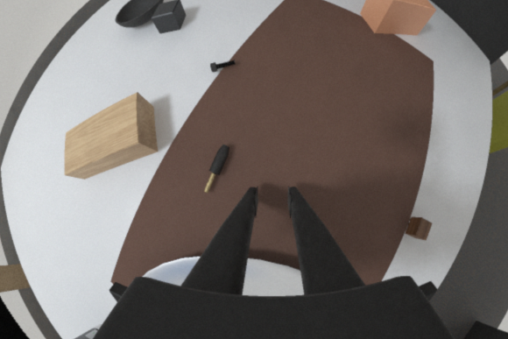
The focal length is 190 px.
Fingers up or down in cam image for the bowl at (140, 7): up
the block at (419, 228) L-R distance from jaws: right by 13.7cm
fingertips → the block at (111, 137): 15.4cm
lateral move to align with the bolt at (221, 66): left by 5.4cm
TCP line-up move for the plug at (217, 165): left by 4.6cm and up by 2.1cm
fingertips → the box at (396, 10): 26.3cm
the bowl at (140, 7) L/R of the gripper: left
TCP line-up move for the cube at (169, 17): left by 13.0cm and up by 18.9cm
